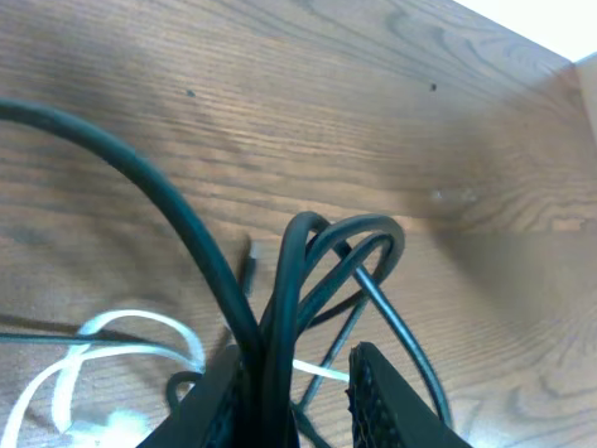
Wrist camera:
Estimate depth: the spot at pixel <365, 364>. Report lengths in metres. Its depth is about 0.079 meters.
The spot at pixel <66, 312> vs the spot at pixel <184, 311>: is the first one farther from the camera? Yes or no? no
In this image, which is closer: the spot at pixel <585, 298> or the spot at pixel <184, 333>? It's the spot at pixel <184, 333>.
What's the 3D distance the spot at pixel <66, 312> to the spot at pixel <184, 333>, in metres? Straight line: 0.073 meters.
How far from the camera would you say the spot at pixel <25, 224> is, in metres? The depth is 0.239 meters.
